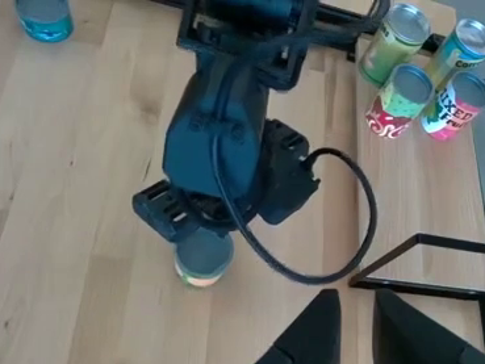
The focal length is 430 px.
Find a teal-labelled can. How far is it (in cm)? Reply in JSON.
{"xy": [44, 21], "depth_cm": 54.5}
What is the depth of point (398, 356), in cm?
7.9
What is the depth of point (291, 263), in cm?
56.2
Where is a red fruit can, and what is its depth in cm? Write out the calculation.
Position in the image: (401, 100)
Opposite edges: (377, 134), (421, 70)
Apparent span = sqrt((421 - 377)^2 + (134 - 70)^2) = 78 px
True span: about 10.3 cm
Depth = focal length * true span / apparent span = 430 * 10.3 / 78 = 56.8 cm
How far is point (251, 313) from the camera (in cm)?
52.2
